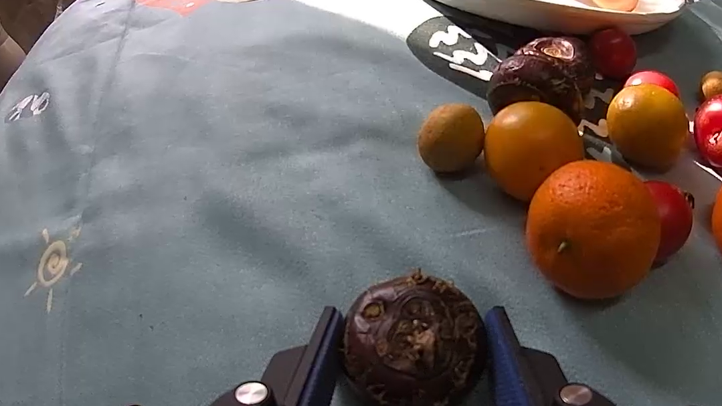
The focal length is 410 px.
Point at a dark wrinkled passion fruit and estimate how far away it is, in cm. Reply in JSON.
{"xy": [413, 332], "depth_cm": 10.4}
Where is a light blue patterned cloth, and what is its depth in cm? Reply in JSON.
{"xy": [202, 169], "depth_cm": 17.0}
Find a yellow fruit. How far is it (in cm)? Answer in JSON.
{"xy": [644, 118], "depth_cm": 15.1}
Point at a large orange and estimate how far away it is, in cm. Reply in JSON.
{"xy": [592, 235], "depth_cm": 10.9}
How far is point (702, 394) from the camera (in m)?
0.105
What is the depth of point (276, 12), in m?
0.263
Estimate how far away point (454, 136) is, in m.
0.154
